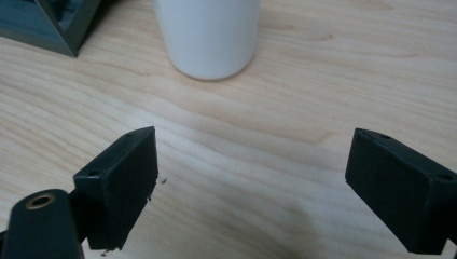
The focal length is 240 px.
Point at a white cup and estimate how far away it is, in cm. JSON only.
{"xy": [208, 27], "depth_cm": 12.8}
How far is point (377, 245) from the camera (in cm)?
11.6
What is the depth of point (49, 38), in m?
0.179
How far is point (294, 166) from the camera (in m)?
0.138
